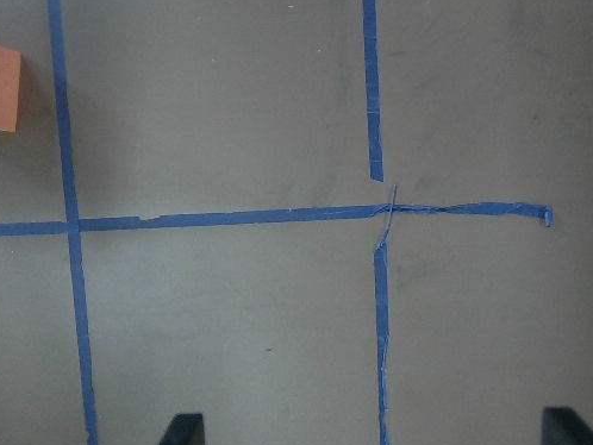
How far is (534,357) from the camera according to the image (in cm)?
43.6

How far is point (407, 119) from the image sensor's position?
16.71 inches

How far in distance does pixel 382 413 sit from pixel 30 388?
0.29 m

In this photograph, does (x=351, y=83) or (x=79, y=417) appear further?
(x=79, y=417)

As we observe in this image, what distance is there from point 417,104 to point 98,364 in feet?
1.09

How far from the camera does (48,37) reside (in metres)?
0.44

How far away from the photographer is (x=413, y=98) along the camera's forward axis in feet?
1.39

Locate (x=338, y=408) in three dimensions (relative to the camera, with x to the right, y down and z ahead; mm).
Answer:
(35, 153, 453)

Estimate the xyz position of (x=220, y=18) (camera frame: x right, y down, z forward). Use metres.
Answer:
(-0.058, -0.156, 0.428)

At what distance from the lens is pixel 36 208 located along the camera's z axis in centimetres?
45.6

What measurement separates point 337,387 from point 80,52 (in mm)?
335

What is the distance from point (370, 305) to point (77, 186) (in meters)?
0.25

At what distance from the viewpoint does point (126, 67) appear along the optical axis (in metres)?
0.44

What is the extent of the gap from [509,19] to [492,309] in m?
0.23

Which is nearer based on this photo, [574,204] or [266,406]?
[574,204]

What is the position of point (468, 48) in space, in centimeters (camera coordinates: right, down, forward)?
(13.1, -13.3, 41.5)

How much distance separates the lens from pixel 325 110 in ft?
1.41

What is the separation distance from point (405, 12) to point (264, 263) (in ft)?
0.73

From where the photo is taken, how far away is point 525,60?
412 mm

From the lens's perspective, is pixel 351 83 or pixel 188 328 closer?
pixel 351 83

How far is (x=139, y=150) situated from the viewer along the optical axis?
444 mm
